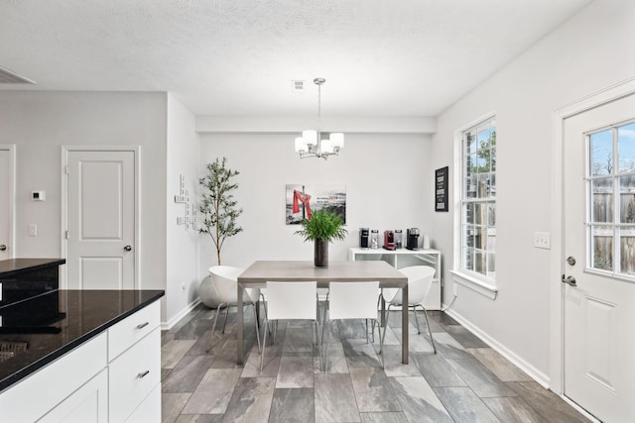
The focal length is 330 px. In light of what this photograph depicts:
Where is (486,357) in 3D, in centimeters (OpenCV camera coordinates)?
(151, 130, 292)

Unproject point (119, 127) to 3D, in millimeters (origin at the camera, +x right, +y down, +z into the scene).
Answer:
(-2210, -941, 3646)

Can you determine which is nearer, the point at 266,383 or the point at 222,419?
the point at 222,419

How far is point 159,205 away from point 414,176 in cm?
347

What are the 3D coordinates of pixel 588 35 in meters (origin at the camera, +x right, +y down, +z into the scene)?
(1.72, -1.12, 2.08)

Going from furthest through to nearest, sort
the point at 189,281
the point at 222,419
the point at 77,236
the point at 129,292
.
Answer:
the point at 189,281, the point at 77,236, the point at 222,419, the point at 129,292

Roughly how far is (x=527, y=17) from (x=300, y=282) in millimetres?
2521

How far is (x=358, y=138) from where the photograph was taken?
485 cm

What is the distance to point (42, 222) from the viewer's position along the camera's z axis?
11.8 ft

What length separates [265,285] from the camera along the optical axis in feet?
9.27

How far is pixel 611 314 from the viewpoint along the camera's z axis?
1.93 m

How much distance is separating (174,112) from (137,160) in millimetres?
713

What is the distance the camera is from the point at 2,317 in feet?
4.34

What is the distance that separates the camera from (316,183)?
4855 millimetres

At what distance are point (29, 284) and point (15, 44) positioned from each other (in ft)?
7.26

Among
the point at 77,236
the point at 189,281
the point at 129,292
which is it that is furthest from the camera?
the point at 189,281

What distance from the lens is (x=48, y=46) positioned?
2.64 m

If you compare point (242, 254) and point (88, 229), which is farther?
point (242, 254)

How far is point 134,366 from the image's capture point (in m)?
1.46

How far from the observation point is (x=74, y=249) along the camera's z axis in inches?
142

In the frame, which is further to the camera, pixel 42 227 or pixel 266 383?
pixel 42 227

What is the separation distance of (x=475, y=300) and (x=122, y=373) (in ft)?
10.9

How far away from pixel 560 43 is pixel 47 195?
498 centimetres
